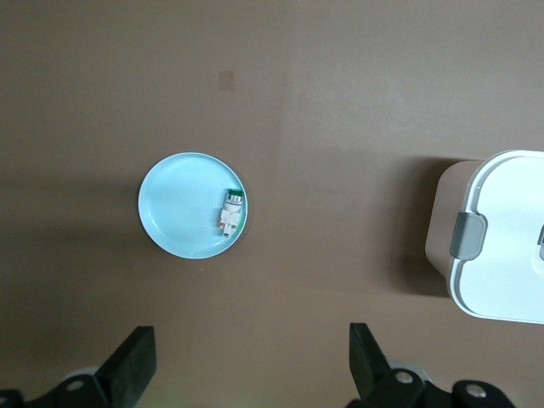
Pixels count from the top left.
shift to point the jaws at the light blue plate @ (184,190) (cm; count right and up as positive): -14.7, +5.5
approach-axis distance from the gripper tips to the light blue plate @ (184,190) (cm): 40.9
